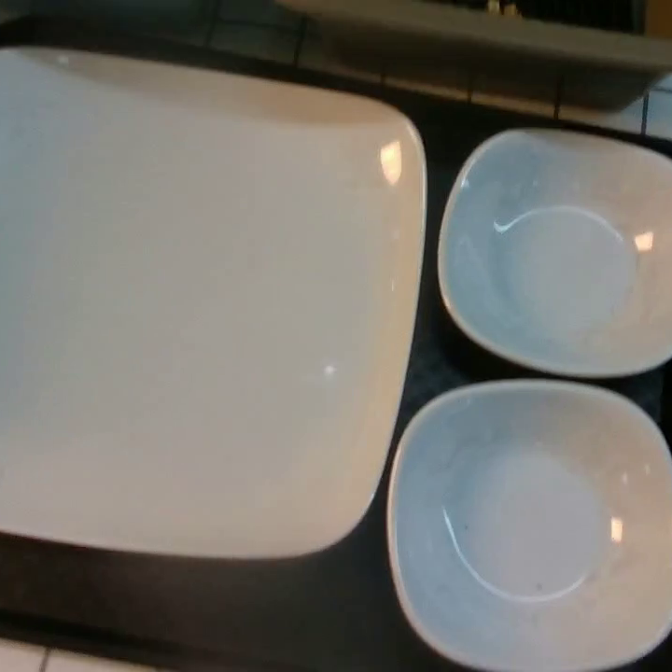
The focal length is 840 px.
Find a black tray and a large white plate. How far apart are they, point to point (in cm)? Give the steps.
Black tray: pixel (208, 614), depth: about 36.9 cm
Large white plate: pixel (130, 370), depth: about 39.6 cm
Gap in the image plane: about 11.5 cm
Depth gap = 39.6 - 36.9 = 2.7 cm
Distance = sqrt(gap in the image plane^2 + depth gap^2) = sqrt(11.5^2 + 2.7^2) = 11.8 cm
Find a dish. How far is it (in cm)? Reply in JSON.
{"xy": [573, 239], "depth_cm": 43.4}
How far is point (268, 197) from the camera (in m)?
0.425
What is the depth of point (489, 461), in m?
0.398
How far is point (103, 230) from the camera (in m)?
0.414
